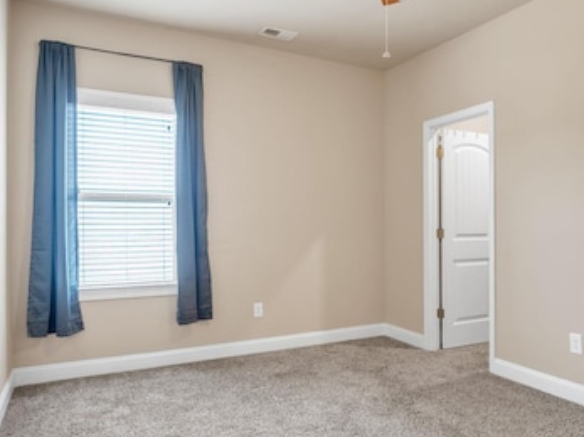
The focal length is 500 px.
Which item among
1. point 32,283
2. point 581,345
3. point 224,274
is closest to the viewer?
point 581,345

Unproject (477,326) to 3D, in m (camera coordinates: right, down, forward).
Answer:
(1.81, 1.06, 4.67)

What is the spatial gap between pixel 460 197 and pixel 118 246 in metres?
3.02

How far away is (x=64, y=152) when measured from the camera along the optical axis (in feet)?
12.7

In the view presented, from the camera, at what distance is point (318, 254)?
488 centimetres

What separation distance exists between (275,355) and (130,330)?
4.00ft

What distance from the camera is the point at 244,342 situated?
454 cm

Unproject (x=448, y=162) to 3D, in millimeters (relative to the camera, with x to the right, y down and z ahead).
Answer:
(1475, -526, 4561)

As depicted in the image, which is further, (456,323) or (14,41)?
(456,323)

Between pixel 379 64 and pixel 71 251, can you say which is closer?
pixel 71 251

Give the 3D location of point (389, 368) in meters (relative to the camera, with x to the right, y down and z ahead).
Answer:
(0.80, 1.22, 3.97)

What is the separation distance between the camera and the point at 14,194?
383cm

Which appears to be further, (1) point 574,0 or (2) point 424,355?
(2) point 424,355

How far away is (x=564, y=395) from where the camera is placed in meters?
3.12

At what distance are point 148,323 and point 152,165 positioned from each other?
1292 mm

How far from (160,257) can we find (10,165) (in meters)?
1.24

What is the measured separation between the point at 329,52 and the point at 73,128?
7.47 feet

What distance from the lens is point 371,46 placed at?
446cm

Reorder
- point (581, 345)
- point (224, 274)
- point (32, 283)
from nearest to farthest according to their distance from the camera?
point (581, 345), point (32, 283), point (224, 274)

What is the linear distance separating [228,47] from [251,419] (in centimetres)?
311

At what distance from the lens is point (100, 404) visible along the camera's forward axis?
11.2 feet

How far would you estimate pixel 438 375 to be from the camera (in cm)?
373

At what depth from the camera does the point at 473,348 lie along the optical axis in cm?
447
